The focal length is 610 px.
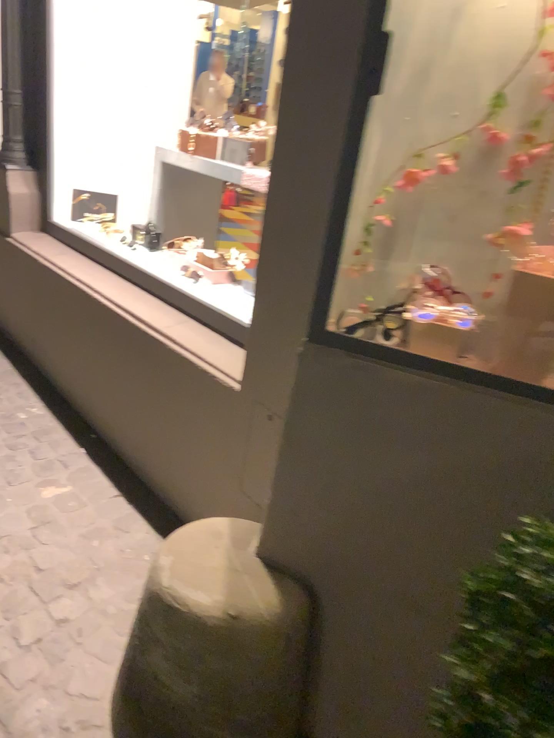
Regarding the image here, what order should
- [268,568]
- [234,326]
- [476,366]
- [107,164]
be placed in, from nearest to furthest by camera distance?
[476,366], [268,568], [234,326], [107,164]

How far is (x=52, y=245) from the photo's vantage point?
2.70 metres

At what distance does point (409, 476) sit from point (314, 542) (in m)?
0.26

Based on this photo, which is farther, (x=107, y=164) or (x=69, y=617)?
(x=107, y=164)

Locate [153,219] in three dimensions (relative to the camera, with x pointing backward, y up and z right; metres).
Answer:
(-3.03, 0.70, -0.61)

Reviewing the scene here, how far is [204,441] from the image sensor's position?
1829 mm

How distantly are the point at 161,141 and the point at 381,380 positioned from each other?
2.37 metres

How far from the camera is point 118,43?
281 cm

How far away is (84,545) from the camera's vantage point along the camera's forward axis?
182cm

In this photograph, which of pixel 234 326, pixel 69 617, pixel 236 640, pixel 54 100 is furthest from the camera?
pixel 54 100

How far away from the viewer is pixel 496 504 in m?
1.12

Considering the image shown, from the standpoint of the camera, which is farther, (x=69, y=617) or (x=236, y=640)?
(x=69, y=617)

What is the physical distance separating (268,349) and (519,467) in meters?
0.69

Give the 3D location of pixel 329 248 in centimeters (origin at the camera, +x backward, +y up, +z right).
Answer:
(-124, 23, 11)

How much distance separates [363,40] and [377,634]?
3.90ft

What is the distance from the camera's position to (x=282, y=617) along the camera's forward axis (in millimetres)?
1226

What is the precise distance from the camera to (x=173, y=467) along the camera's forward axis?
79.0 inches

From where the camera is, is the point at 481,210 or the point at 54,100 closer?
the point at 481,210

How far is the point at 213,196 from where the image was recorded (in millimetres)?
2834

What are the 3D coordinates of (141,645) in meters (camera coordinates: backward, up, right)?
(-1.27, -0.59, -0.28)

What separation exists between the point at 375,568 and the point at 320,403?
1.20 ft

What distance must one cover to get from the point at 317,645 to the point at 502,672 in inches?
26.2

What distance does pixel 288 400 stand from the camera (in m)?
1.23
